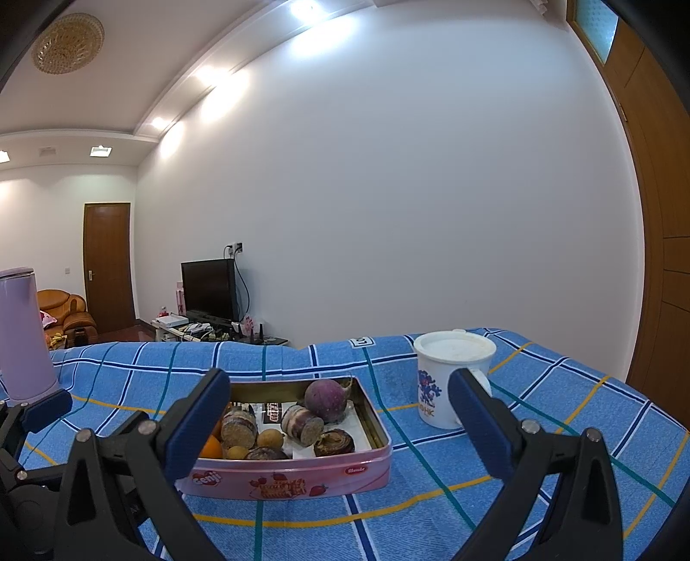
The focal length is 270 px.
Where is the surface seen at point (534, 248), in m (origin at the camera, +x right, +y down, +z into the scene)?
(0.838, -0.200, 0.881)

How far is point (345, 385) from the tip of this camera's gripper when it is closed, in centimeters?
20.9

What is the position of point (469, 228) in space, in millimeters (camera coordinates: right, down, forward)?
(581, -294, 1033)

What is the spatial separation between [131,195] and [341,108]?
417.6 cm

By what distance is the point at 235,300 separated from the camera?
5.803 feet

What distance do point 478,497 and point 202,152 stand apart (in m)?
2.826

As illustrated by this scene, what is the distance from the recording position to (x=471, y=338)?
298 mm

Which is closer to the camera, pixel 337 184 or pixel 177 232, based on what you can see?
pixel 337 184

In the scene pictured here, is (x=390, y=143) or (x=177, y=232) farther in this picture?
(x=177, y=232)

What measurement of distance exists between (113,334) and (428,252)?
14.514 feet

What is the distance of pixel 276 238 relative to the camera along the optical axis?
164.0 centimetres

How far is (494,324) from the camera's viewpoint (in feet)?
3.366

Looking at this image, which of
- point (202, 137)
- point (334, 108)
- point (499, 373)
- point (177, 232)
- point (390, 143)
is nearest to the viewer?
point (499, 373)

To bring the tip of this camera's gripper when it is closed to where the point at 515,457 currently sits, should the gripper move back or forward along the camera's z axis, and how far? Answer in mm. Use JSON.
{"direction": "back", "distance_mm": 75}

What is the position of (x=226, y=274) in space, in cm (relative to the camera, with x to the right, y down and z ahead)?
(-77.6, -14.9, 174.2)

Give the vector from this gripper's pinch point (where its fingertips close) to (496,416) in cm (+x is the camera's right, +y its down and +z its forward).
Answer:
(5.3, 0.4, -5.9)

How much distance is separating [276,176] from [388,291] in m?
1.041

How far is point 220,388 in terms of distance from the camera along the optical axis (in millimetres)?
96

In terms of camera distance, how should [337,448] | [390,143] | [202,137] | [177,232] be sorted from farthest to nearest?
[177,232] → [202,137] → [390,143] → [337,448]

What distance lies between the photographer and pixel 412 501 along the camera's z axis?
0.160 meters

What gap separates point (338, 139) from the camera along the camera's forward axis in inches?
51.68

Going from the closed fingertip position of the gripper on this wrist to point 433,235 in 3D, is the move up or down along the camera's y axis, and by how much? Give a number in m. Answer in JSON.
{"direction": "up", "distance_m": 0.310}

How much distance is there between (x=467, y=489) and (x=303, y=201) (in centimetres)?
155.1

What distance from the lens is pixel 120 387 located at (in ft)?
0.970

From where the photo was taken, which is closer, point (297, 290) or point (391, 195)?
point (391, 195)

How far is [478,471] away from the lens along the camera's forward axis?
0.176 m

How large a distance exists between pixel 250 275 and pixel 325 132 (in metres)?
1.090
